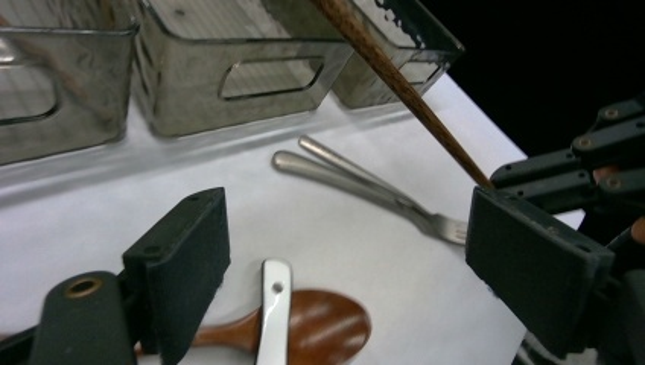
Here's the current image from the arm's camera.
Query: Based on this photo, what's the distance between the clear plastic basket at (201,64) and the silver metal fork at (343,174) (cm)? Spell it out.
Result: fourteen centimetres
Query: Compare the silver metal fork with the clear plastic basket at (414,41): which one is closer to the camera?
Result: the silver metal fork
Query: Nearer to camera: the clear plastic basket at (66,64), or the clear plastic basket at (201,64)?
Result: the clear plastic basket at (66,64)
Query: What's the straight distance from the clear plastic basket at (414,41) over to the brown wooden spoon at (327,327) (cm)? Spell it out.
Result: thirty-six centimetres
